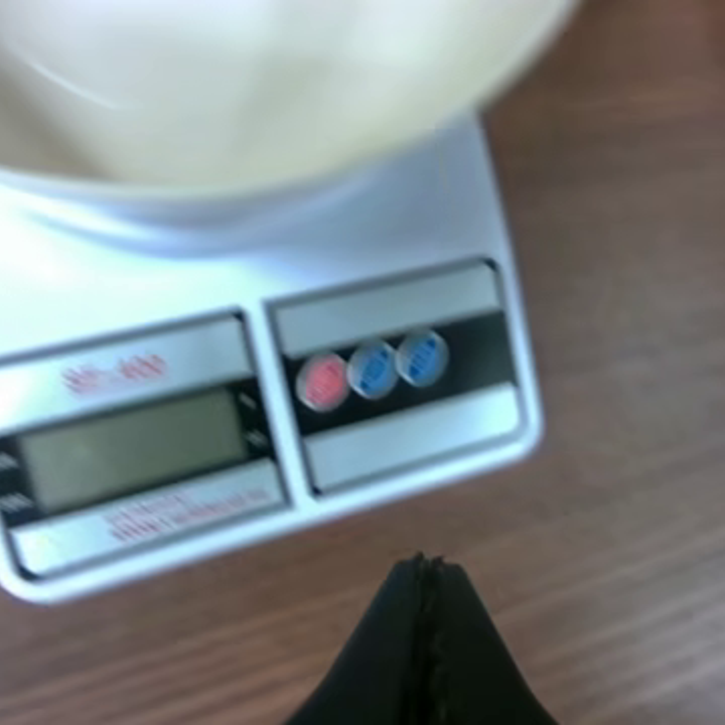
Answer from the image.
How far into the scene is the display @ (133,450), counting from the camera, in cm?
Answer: About 16.4 cm.
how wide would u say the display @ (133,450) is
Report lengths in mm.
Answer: About 19 mm across.
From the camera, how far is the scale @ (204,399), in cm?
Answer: About 16.9 cm from the camera.
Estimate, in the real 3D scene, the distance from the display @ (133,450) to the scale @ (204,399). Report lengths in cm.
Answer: My estimate is 2.1 cm.
